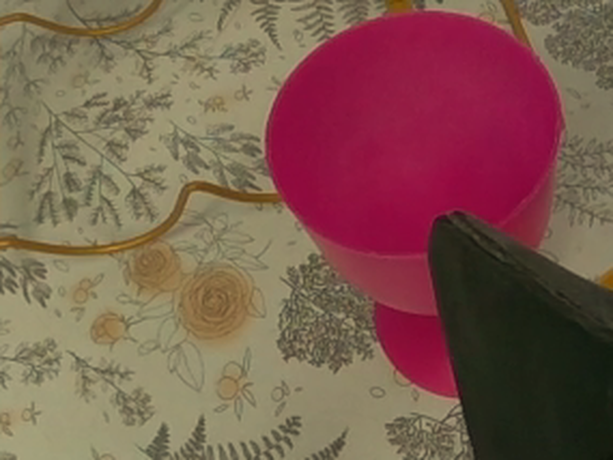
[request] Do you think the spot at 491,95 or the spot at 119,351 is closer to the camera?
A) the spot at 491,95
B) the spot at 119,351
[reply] A
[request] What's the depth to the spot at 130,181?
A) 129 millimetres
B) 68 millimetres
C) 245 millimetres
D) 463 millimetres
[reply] D
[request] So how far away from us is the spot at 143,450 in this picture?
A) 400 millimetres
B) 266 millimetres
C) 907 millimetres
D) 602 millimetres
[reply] A
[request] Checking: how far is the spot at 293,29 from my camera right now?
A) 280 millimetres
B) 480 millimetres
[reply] B
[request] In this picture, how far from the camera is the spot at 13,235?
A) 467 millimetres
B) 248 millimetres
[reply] A
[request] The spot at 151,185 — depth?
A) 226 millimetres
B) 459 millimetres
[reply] B
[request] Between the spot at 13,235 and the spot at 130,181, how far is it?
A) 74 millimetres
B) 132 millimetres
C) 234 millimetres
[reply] A
